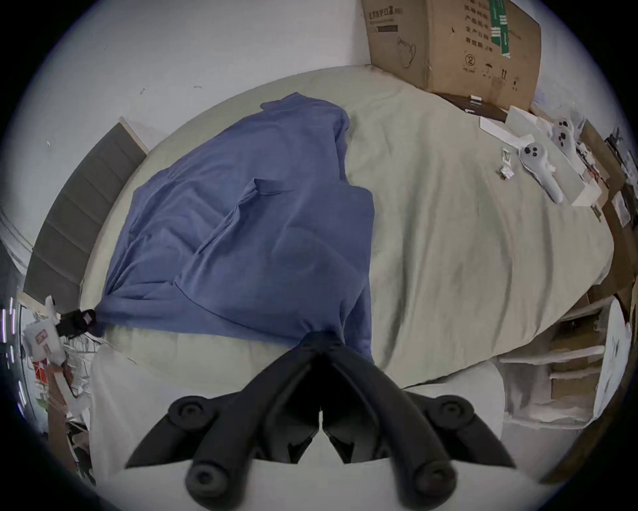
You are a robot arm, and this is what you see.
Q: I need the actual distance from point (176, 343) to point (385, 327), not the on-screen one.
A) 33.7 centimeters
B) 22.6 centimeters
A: B
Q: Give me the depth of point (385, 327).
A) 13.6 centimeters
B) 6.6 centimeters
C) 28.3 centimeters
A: A
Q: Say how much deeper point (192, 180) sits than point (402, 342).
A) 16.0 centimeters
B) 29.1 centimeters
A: A
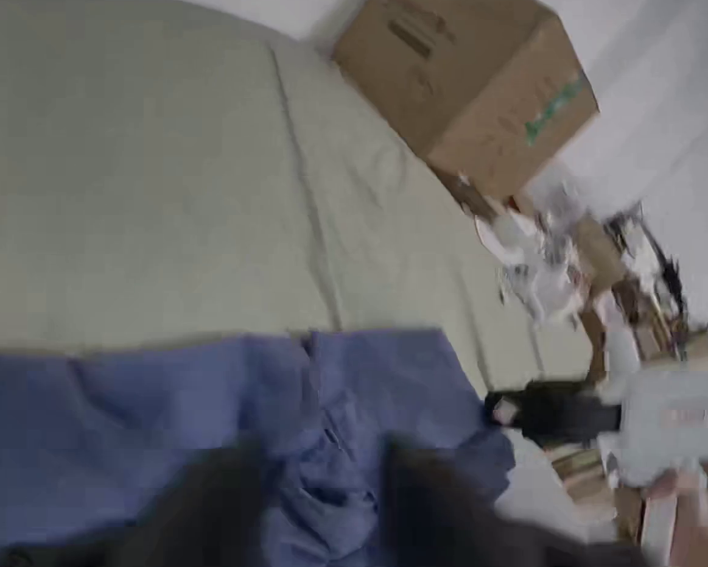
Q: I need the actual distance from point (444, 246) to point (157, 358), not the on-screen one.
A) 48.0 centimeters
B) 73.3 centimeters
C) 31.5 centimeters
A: A
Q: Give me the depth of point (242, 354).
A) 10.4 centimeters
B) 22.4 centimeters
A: B
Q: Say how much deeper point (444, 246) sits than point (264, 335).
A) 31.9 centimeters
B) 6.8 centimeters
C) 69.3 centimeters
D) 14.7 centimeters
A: A
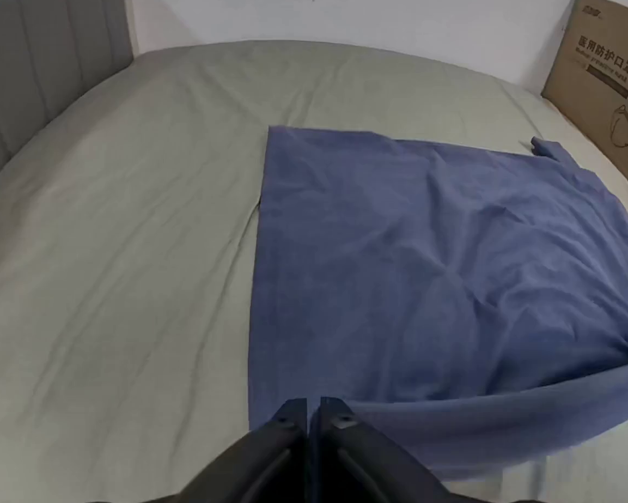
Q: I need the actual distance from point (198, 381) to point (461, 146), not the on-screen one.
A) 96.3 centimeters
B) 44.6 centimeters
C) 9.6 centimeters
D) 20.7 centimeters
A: B
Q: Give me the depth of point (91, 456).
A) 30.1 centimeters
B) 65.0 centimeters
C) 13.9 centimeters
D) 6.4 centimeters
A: C
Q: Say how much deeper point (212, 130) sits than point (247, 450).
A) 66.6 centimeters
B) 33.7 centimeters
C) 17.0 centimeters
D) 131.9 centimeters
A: B
